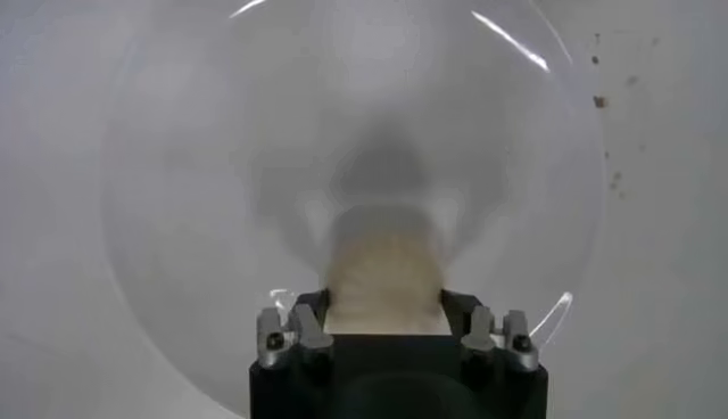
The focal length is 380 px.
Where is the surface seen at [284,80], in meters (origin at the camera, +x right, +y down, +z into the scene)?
(-0.054, -0.086, 0.243)

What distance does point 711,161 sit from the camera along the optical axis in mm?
280

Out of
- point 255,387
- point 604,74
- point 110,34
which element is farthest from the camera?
point 604,74

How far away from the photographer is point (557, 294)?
0.851 ft

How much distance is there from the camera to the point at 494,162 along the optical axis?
260 millimetres

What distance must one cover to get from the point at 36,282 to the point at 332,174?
0.202 metres

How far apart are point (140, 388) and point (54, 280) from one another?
90mm

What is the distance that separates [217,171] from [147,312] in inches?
3.95

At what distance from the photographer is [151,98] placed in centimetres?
22.6

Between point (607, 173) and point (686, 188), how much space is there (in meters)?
0.064

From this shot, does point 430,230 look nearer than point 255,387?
No

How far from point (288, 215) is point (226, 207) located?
1.56 inches

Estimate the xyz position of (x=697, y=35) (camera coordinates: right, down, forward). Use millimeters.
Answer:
(242, -131, 276)

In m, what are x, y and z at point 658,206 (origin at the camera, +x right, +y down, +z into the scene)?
(0.215, -0.005, 0.277)

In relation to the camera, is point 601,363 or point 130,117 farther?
point 601,363

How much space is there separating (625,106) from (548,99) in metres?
0.068

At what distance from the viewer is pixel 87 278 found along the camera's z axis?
0.797 feet

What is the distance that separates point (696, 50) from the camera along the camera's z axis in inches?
10.86

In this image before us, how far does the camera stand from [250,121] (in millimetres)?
243

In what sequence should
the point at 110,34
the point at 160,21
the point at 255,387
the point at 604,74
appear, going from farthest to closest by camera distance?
the point at 604,74, the point at 110,34, the point at 160,21, the point at 255,387

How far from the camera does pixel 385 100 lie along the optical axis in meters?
0.252

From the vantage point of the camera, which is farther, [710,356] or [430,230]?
[710,356]

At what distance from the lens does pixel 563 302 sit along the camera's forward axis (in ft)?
0.857
